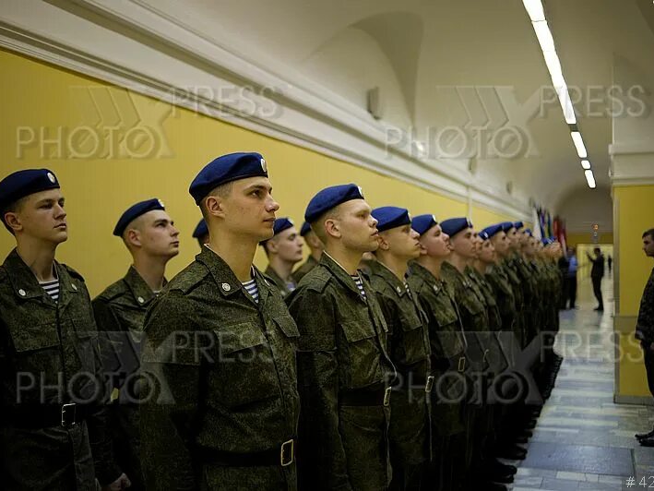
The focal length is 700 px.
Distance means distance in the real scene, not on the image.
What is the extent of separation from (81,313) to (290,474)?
1.13 m

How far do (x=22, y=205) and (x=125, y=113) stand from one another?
140 centimetres

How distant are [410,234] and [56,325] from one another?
2.01 meters

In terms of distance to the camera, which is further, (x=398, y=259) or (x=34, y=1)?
(x=398, y=259)

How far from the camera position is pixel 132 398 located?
10.6ft

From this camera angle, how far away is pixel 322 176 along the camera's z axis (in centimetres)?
684

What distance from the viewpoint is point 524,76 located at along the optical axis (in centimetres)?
909

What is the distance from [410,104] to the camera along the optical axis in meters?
9.28

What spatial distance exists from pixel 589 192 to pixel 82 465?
2367cm

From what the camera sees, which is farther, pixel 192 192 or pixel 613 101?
pixel 613 101

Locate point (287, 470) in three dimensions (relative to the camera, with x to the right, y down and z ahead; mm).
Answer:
(-127, 722, 2257)

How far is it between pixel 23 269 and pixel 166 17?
223 cm

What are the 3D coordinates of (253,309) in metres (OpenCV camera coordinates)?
(-0.25, 0.21, 2.34)

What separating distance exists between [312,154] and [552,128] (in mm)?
7898

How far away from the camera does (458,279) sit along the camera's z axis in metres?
5.29

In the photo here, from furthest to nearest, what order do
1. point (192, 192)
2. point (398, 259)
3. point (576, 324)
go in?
point (576, 324) > point (398, 259) > point (192, 192)

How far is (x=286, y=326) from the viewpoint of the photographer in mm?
2419

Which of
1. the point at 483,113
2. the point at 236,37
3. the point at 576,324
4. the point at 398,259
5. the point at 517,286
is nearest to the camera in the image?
the point at 398,259

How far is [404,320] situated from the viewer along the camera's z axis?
11.7 feet

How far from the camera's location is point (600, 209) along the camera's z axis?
24603 mm

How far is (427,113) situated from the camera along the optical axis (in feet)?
32.0

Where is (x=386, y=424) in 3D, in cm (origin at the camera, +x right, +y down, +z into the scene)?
(26, 77, 301)

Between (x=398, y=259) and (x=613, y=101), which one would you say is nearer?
(x=398, y=259)
